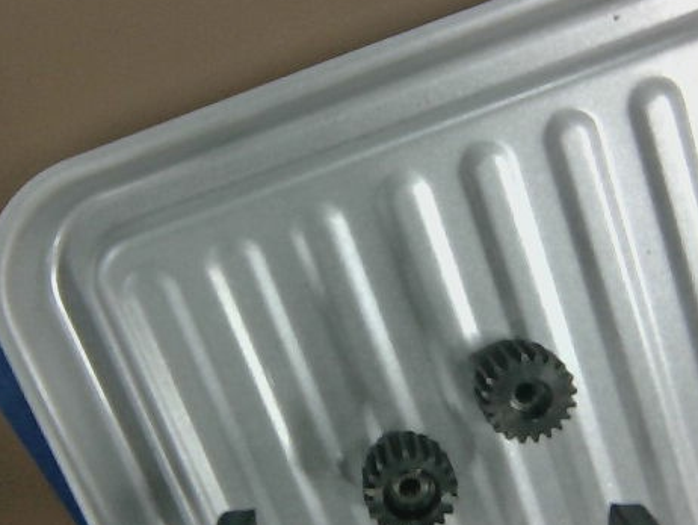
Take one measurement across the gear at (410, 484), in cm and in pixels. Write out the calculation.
True size ~ 2.2 cm
Edges: (363, 484), (457, 484)
Size in the image = 457 - 363 = 94 px
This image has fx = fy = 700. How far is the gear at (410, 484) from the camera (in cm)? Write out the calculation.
Distance from the camera = focal length * true size / size in the image = 700 * 2.2 / 94 = 16.4 cm
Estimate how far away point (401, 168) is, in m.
0.16
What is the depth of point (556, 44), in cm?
15.7
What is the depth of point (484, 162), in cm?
16.1
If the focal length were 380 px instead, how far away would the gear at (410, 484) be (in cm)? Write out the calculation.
Distance from the camera = focal length * true size / size in the image = 380 * 2.2 / 94 = 8.9 cm
